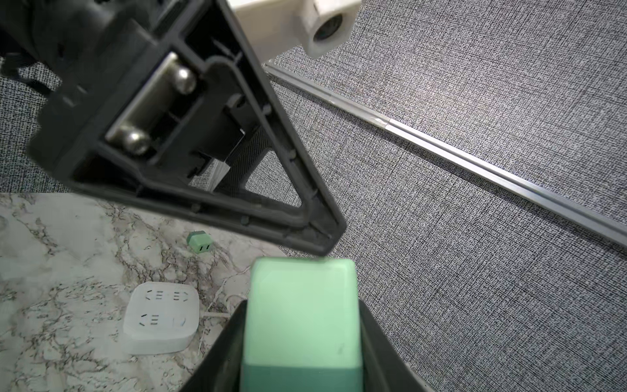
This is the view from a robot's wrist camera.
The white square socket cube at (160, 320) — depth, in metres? 0.326 metres
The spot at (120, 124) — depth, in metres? 0.064 metres
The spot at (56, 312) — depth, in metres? 0.304 metres
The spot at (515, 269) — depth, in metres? 0.449 metres
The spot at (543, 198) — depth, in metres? 0.415 metres
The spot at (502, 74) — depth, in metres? 0.481 metres
